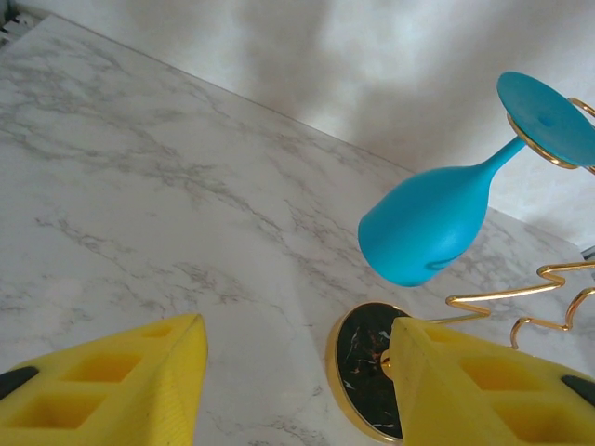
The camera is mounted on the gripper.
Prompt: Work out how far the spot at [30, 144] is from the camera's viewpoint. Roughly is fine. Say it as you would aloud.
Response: forty centimetres

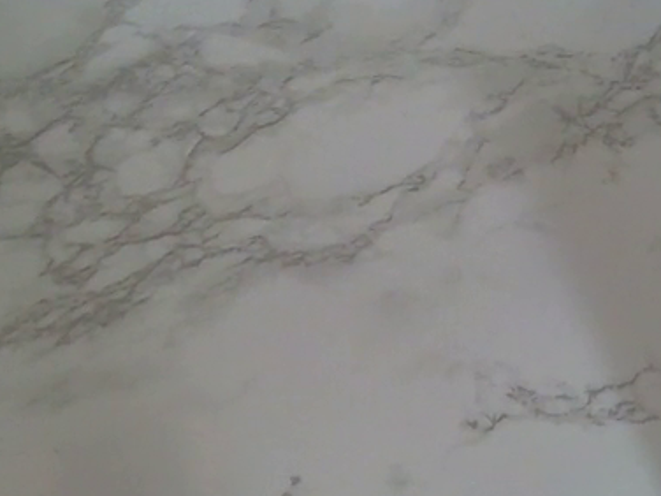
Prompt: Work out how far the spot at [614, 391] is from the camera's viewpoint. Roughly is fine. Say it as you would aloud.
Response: twenty-four centimetres

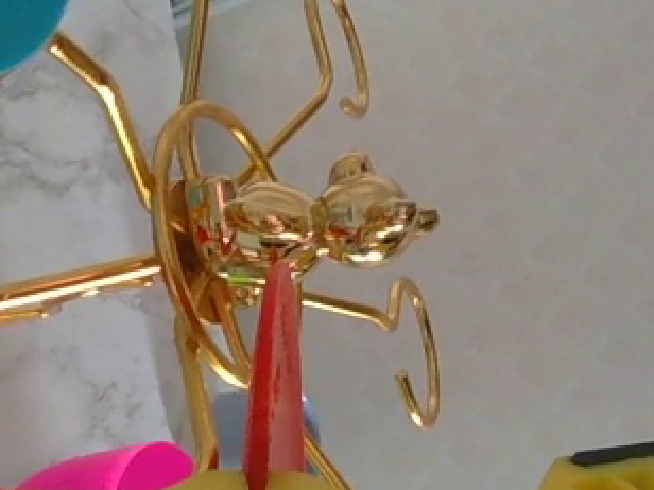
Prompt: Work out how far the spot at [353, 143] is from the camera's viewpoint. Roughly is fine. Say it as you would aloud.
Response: eighty-three centimetres

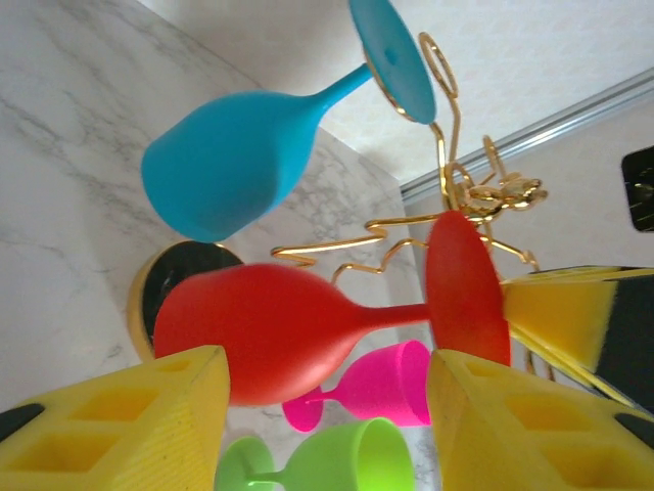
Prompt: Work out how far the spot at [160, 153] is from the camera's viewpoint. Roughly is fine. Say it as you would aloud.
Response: twenty-four centimetres

